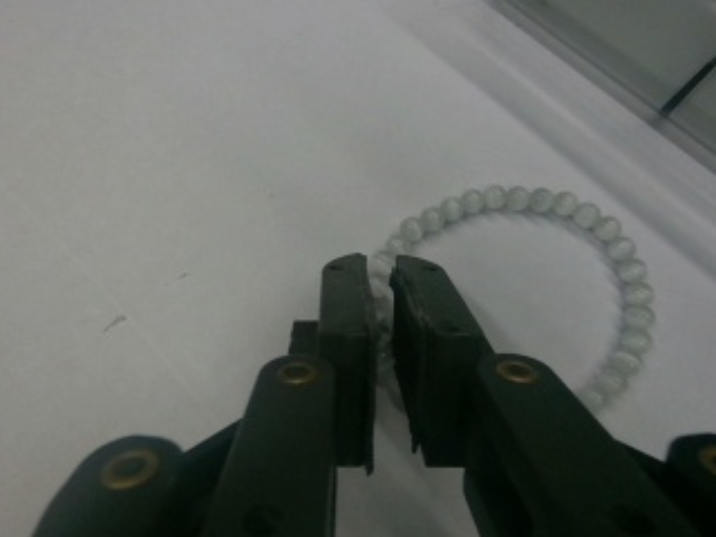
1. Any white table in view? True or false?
True.
